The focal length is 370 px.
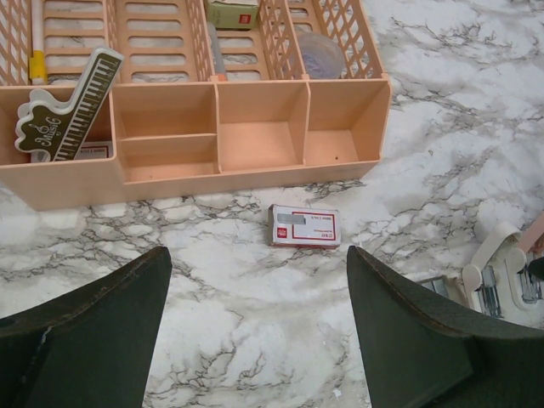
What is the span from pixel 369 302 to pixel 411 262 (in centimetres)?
29.6

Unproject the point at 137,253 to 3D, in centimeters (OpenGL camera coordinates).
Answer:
(-11.9, -4.4, -32.7)

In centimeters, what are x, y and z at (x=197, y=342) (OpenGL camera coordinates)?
(-6.3, -11.8, -31.3)

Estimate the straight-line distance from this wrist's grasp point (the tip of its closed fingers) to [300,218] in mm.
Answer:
208

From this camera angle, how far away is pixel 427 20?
0.518m

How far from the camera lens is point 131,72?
0.383m

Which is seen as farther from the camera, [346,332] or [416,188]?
[416,188]

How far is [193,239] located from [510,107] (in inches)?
18.03

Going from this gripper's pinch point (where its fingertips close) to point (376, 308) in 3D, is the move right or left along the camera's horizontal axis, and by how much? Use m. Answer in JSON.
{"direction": "right", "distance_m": 0.036}

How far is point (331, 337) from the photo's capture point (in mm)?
339

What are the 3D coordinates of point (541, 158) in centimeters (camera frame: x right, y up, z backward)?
(35.4, 6.0, -47.7)

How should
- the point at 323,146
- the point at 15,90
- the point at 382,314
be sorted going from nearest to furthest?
the point at 382,314
the point at 15,90
the point at 323,146

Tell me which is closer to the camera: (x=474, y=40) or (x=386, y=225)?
(x=386, y=225)

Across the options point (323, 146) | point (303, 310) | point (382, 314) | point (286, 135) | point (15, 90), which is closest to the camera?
point (382, 314)

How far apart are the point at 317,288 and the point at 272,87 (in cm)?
19.0

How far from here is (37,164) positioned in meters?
0.249

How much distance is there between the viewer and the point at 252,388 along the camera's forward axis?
310 mm

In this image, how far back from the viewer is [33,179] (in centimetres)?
26.5

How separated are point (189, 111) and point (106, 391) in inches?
10.41

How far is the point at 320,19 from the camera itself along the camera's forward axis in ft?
1.504

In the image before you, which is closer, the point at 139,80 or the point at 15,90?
the point at 15,90

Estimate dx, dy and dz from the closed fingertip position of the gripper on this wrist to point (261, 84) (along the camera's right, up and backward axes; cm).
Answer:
(-0.3, 12.1, -16.3)

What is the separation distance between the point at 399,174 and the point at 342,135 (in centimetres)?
7.9

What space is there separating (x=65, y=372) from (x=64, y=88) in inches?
10.08

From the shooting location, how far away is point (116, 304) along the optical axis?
9.6 cm

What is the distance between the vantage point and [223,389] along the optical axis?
305 mm

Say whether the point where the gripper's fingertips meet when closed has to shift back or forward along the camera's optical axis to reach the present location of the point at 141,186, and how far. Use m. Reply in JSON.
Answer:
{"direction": "forward", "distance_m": 0.168}
